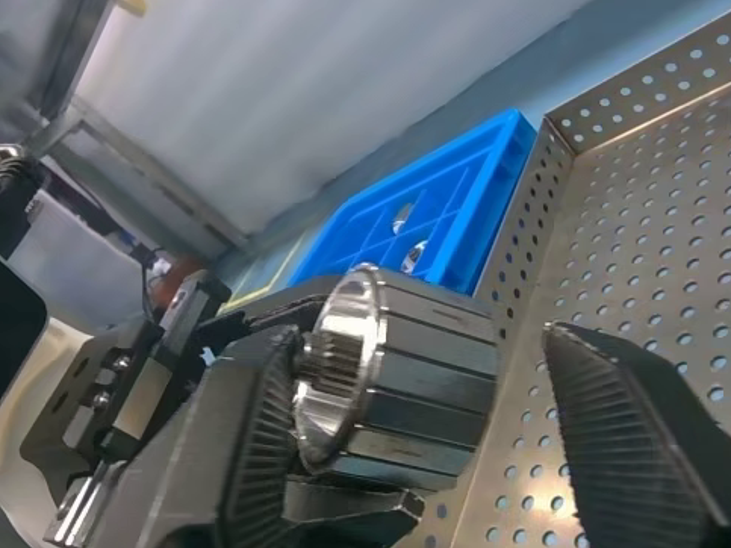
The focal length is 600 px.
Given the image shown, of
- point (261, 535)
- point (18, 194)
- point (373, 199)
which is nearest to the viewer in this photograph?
point (261, 535)

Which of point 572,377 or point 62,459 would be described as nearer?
point 572,377

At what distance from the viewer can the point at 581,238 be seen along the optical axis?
39.1cm

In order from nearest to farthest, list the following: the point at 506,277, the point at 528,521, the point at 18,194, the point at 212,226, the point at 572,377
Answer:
the point at 572,377
the point at 18,194
the point at 528,521
the point at 506,277
the point at 212,226

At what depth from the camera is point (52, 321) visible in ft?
0.546

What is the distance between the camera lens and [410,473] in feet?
0.329

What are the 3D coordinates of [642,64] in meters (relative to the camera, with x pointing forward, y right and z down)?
(0.397, 0.183, -0.138)

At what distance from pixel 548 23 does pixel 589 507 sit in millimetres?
706

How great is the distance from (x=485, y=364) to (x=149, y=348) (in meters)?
0.087

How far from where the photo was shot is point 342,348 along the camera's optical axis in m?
0.105

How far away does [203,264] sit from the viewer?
1263 mm

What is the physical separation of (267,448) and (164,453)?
0.040 feet

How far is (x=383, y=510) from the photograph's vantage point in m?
0.099

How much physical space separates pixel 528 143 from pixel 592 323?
0.566ft

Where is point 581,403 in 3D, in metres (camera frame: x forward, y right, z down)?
(0.088, 0.032, 0.019)

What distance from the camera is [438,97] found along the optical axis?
83.3cm

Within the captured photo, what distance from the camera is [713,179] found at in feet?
1.092

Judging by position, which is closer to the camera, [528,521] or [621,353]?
[621,353]

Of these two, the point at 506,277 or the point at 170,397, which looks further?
the point at 506,277

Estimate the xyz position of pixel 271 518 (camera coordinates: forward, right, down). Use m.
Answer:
(0.073, -0.011, 0.030)

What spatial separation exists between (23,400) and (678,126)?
398 mm

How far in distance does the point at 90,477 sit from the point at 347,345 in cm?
7.3

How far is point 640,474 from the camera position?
7.0cm
